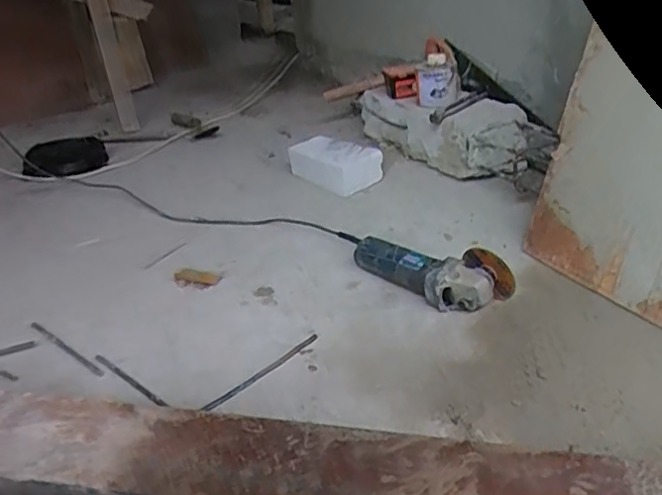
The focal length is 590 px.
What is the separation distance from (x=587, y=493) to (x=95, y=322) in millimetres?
831

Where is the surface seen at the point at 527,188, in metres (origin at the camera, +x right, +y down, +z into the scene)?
(0.378, -0.113, 1.133)

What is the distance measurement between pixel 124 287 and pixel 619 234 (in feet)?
2.796

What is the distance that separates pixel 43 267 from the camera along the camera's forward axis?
3.892 ft

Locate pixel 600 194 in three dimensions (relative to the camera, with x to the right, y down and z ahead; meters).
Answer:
(0.408, -0.080, 0.896)

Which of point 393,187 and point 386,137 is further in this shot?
point 386,137

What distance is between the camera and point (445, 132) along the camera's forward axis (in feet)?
4.118

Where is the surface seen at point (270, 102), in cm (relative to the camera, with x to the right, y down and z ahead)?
(-19.3, -46.0, 187.0)

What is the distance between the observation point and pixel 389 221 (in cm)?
119.3

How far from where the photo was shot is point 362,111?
1.608 meters

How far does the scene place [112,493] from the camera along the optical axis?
0.580 m

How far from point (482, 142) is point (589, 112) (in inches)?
13.00

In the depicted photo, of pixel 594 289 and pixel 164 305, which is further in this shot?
pixel 164 305

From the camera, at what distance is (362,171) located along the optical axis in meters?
1.280

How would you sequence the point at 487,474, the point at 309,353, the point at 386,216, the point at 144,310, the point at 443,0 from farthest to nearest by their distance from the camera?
the point at 443,0
the point at 386,216
the point at 144,310
the point at 309,353
the point at 487,474

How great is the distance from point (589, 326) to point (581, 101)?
0.343 meters

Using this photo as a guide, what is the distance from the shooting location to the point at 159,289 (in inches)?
42.51

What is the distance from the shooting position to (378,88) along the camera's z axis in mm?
1548

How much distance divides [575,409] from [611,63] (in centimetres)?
49.8

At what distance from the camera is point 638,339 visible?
0.824 m

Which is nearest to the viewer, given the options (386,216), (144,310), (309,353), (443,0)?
(309,353)

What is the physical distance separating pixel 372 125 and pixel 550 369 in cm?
87.2

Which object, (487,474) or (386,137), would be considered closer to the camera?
(487,474)
